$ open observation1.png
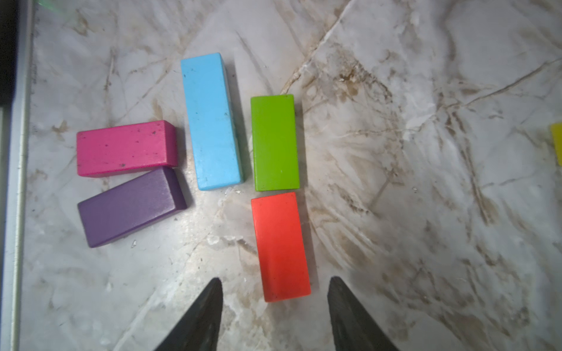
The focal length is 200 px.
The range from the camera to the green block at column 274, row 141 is 13.1 centimetres.
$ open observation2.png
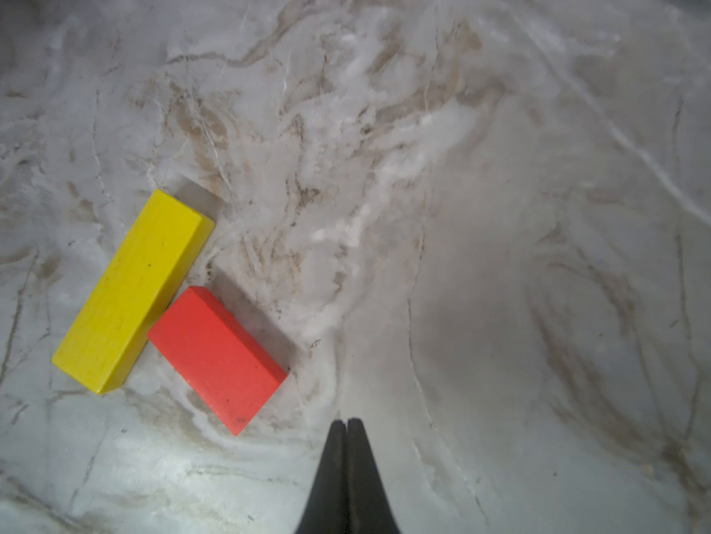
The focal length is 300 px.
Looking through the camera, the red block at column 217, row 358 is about 13.4 centimetres away.
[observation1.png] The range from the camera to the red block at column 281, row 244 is 12.6 centimetres.
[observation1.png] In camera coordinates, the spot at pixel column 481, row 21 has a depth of 15.7 centimetres.
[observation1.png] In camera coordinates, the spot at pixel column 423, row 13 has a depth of 15.7 centimetres.
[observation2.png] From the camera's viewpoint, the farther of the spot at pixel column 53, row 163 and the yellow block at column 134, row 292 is the spot at pixel column 53, row 163.
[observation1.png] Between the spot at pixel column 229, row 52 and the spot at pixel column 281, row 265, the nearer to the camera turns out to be the spot at pixel column 281, row 265.
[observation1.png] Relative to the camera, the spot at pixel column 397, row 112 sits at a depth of 14.9 centimetres.
